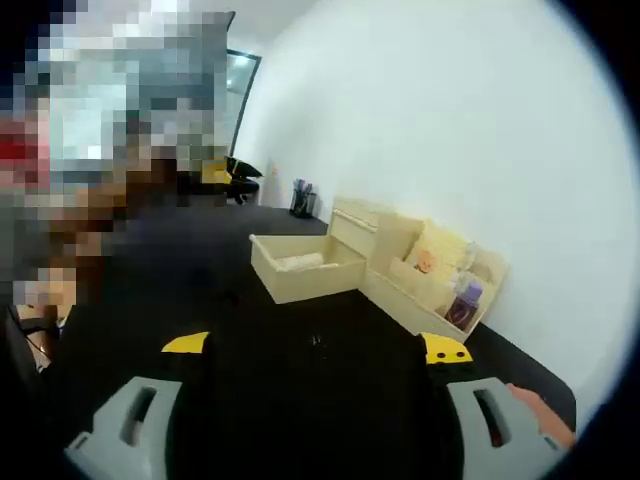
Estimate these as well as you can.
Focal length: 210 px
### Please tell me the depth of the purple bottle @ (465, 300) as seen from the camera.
9 inches

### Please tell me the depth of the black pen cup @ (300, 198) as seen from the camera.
32 inches

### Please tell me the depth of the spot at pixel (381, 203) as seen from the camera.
23 inches

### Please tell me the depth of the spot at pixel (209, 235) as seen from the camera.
18 inches

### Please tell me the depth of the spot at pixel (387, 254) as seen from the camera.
15 inches

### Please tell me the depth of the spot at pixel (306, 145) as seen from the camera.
37 inches

